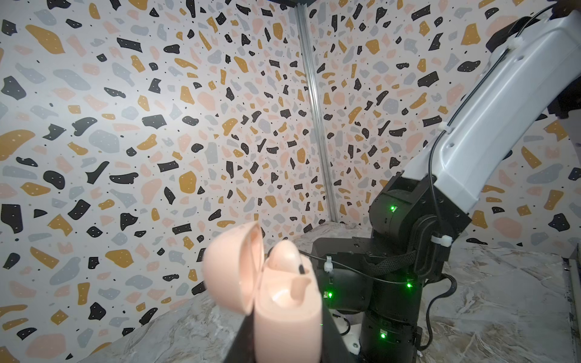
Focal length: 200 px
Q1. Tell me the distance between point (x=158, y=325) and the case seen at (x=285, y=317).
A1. Somewhere around 65.1 cm.

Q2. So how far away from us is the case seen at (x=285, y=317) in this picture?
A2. I'd say 6.6 cm.

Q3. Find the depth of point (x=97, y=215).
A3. 51.3 cm from the camera.

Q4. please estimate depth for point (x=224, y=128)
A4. 71.7 cm or so.

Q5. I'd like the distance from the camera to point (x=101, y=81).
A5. 51.4 cm.

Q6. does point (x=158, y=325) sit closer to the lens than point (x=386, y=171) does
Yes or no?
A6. Yes

